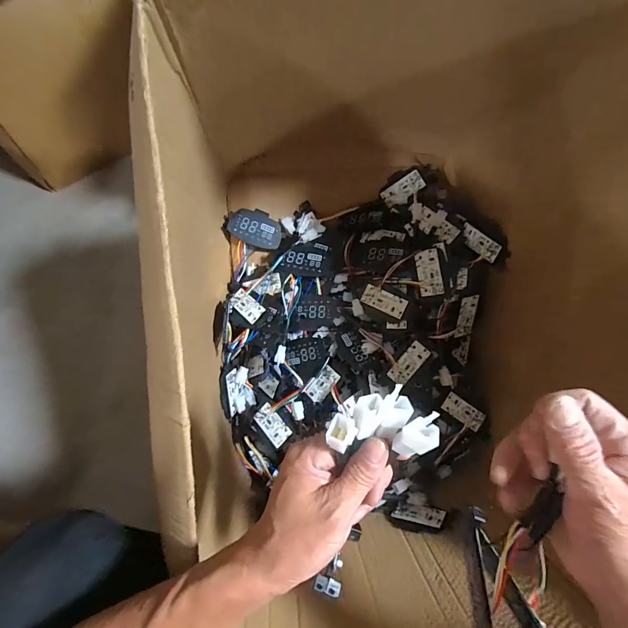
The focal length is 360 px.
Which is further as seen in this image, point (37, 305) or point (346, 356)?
point (37, 305)

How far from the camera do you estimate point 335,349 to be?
687mm

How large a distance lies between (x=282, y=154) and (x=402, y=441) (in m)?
0.649

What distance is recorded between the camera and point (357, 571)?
519mm

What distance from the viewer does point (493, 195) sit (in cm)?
63.0

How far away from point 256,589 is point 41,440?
1.082 metres

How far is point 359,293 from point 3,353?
95.0 cm

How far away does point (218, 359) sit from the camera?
25.79 inches

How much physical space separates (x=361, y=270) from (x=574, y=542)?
0.523m

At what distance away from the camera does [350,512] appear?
0.247 meters

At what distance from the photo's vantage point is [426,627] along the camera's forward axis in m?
0.431

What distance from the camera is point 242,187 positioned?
2.383 ft

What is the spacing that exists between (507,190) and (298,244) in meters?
0.366

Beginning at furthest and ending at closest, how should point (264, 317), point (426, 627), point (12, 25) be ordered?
point (12, 25) > point (264, 317) > point (426, 627)

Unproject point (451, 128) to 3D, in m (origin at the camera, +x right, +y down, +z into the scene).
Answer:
(0.241, -0.324, 0.634)

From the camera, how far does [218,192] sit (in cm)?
67.8

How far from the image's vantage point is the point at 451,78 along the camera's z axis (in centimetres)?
56.5

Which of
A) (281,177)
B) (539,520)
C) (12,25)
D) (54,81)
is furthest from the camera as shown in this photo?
(54,81)

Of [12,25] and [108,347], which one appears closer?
[12,25]

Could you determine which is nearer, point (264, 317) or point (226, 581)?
point (226, 581)

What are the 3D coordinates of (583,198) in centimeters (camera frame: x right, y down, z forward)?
(35.5, -15.2, 47.8)

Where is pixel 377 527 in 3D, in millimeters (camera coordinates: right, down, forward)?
(105, 353, 598)

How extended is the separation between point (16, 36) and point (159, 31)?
3.247 feet
